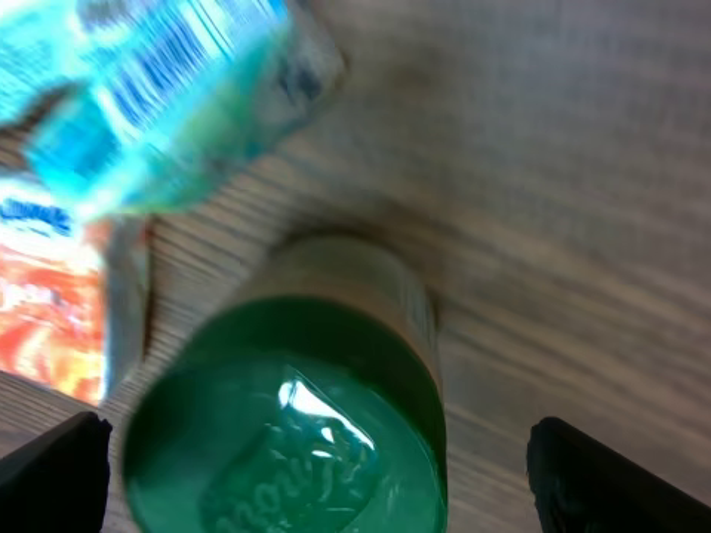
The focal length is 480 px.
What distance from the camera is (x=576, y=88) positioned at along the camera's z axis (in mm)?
142

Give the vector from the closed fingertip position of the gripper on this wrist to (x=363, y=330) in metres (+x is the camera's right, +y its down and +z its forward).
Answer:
(0.007, -0.022, 0.001)

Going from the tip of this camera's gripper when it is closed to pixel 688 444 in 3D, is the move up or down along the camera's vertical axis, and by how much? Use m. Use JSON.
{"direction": "down", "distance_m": 0.027}

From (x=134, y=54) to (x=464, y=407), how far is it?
0.498 feet

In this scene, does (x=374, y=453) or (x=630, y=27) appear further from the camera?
(x=630, y=27)

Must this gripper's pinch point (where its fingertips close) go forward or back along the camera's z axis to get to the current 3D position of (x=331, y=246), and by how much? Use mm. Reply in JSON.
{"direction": "forward", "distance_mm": 56}

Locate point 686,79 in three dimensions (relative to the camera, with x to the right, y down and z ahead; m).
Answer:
(0.093, -0.053, 0.138)

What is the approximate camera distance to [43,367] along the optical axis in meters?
0.16

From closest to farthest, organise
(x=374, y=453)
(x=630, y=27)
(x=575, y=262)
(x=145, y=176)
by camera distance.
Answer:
(x=374, y=453) → (x=145, y=176) → (x=630, y=27) → (x=575, y=262)

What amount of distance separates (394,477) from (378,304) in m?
0.04

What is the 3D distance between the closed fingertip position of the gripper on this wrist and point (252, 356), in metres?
0.03

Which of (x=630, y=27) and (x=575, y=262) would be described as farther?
(x=575, y=262)

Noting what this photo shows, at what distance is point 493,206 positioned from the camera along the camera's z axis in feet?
0.51

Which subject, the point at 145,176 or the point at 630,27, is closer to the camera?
the point at 145,176

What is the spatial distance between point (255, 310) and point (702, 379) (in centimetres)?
15.4

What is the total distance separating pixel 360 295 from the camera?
0.11 meters

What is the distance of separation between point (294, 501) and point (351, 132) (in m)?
0.11

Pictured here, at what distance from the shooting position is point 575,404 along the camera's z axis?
0.564 ft

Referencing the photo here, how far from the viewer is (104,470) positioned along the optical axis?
3.61 inches

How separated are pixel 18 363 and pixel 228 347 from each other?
0.13m

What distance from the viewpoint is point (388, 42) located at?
0.471 feet

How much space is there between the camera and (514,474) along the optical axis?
0.18m

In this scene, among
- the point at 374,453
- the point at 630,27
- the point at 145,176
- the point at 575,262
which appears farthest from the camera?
the point at 575,262

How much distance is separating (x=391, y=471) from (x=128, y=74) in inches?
3.93

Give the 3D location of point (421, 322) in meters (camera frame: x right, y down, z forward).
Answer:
(0.019, 0.016, 0.141)

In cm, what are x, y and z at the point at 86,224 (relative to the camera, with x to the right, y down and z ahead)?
(-8.1, -1.3, 14.0)

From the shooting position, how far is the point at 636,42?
0.449ft
